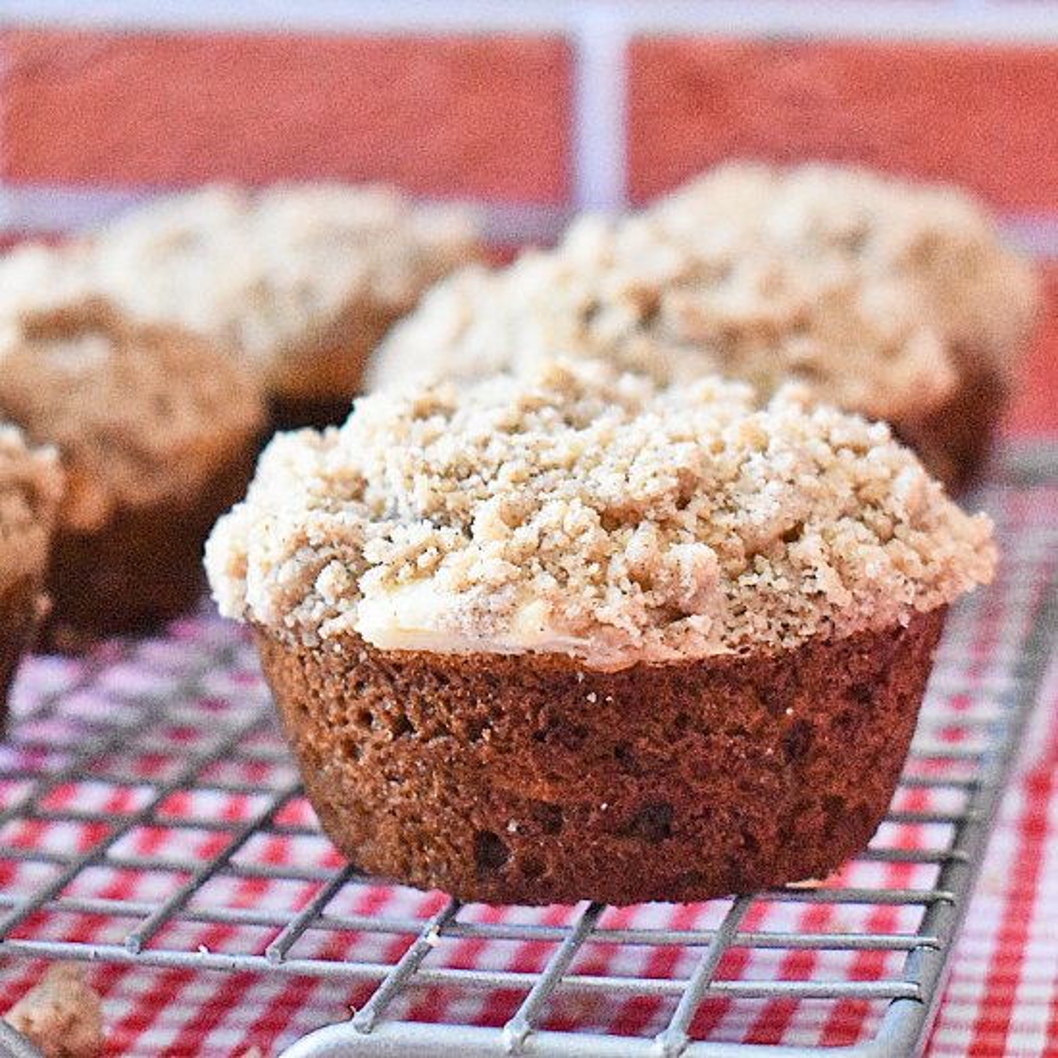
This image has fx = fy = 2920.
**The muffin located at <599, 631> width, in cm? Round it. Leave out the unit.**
7

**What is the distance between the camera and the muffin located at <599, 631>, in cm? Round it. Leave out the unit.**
28

